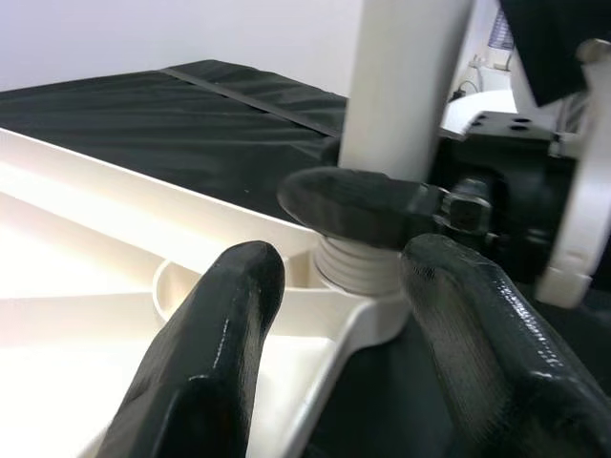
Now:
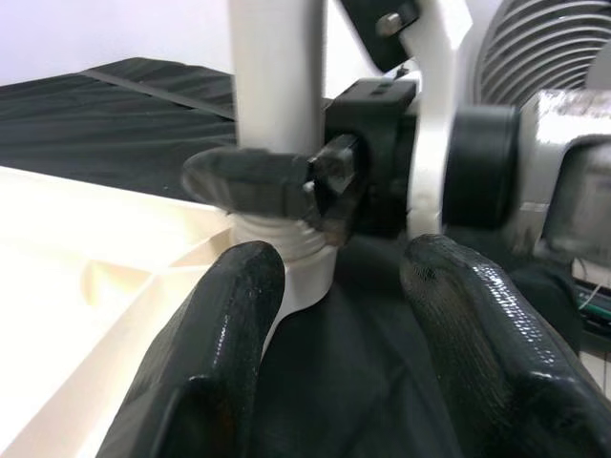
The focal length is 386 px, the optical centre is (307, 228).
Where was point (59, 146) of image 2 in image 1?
[142, 138]
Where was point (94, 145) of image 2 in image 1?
[175, 140]
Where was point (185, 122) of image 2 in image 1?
[260, 125]
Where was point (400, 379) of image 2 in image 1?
hidden
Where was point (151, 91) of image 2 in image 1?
[227, 92]
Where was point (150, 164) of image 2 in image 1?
[228, 163]
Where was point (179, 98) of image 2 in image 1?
[253, 102]
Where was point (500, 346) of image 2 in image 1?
on the gripper
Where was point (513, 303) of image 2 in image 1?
on the gripper
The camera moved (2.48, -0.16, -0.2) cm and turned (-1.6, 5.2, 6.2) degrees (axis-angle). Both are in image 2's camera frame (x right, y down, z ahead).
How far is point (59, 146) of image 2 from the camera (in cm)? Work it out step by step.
Match in image 1: (142, 138)
Lens distortion: small
Corrected for the turn = (142, 138) rotated by (1.6, -5.2, -6.2) degrees = (88, 143)
Parallax in x = 88 - 59 = 29 px
Pixels from centre = 88 - 307 = -219 px
Depth = (focal length × move right - pixels from centre × move ahead) / parallax = (386 × 2.48 - (-219) × (-0.2)) / 29 = (957.28 - 43.8) / 29 = 913.48 / 29 = 31.5 cm
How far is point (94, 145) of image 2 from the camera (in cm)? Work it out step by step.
Match in image 1: (175, 140)
Lens distortion: small
Corrected for the turn = (175, 140) rotated by (1.6, -5.2, -6.2) degrees = (124, 142)
Parallax in x = 124 - 94 = 30 px
Pixels from centre = 124 - 307 = -183 px
Depth = (focal length × move right - pixels from centre × move ahead) / parallax = (386 × 2.48 - (-183) × (-0.2)) / 30 = (957.28 - 36.6) / 30 = 920.68 / 30 = 30.7 cm
